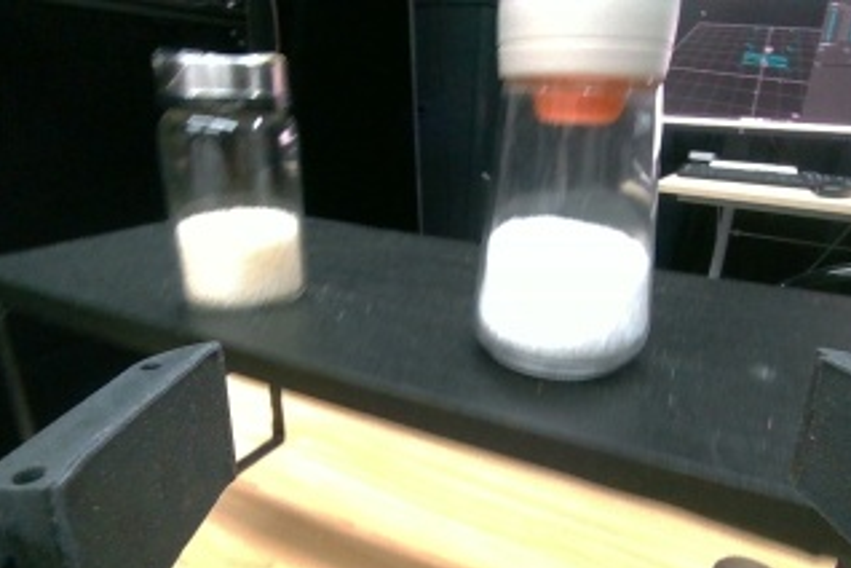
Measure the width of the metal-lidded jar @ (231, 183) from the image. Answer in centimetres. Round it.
6 centimetres
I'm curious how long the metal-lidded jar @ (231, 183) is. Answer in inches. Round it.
4 inches
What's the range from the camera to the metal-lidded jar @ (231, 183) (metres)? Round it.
0.23 metres
